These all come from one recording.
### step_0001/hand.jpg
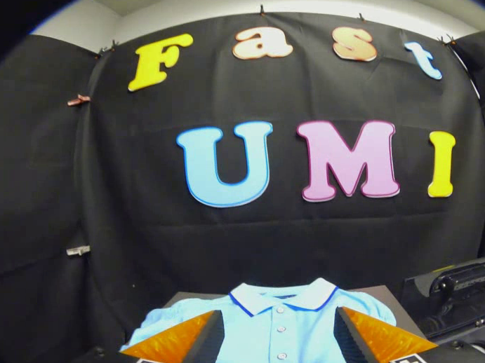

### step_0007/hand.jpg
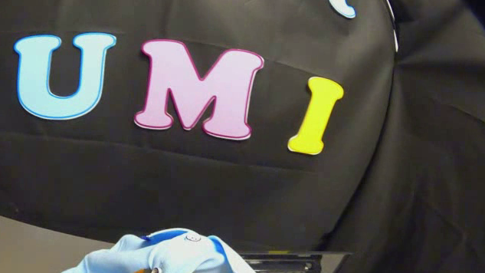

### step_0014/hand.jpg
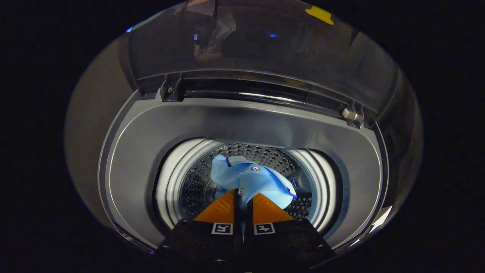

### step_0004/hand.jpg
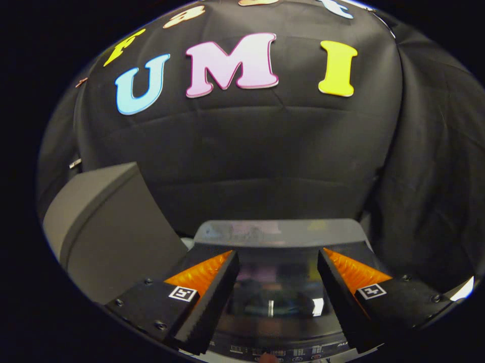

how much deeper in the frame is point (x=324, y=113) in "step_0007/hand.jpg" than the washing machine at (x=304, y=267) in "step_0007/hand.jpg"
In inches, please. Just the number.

17.7

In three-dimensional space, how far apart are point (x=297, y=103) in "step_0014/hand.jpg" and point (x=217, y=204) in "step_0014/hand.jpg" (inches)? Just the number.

5.9

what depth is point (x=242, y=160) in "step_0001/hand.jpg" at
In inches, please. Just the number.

30.9

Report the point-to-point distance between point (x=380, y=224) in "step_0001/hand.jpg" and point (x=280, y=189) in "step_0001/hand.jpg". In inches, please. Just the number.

16.0

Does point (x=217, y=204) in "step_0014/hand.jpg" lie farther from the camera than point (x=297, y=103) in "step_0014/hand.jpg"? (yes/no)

No.

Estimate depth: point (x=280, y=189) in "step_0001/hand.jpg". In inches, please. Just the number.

30.7

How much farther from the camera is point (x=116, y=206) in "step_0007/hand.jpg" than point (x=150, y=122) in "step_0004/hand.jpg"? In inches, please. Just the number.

10.8

